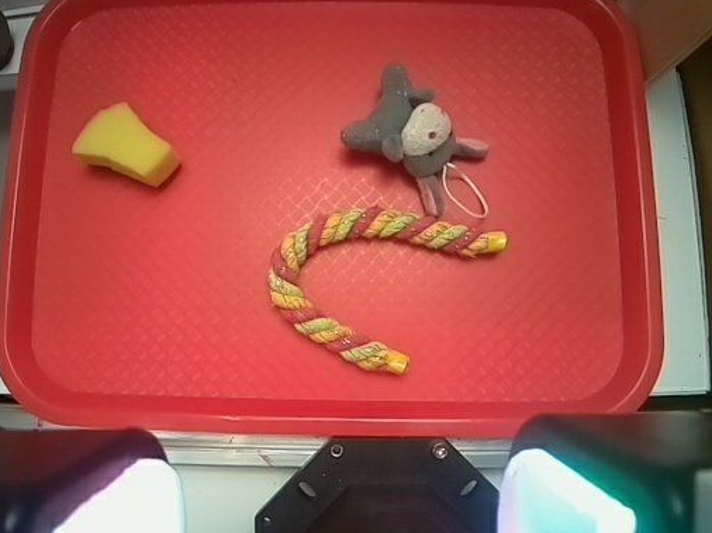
Can you estimate how far the green sponge seen at 125,146 is from the grey plush animal seen at 407,134? Reply in plain English.
Answer: The estimated distance from the green sponge seen at 125,146 to the grey plush animal seen at 407,134 is 17.4 cm.
How far back from the lens is the green sponge seen at 125,146? Reply in plain English.
Answer: The range from the camera to the green sponge seen at 125,146 is 28.2 cm.
Give me the direct distance from point 591,218 to the whole tray seen at 329,377. Reply in plain English.
Answer: The Euclidean distance from point 591,218 to the whole tray seen at 329,377 measures 20.0 cm.
Compute the depth of the whole tray seen at 329,377 in camera coordinates. Reply in plain English.
Answer: The distance between the lens and the whole tray seen at 329,377 is 28.9 cm.
From where this photo was taken, how far away is the grey plush animal seen at 407,134? Reply in plain English.
Answer: From the viewpoint of this photo, the grey plush animal seen at 407,134 is 28.3 cm away.
Give me the depth of point 614,172. Reply in plain English.
Answer: From the viewpoint of this photo, point 614,172 is 31.9 cm away.
What's the range from the camera to point 519,371? Reply in plain English.
Answer: From where the picture was taken, point 519,371 is about 29.6 cm away.
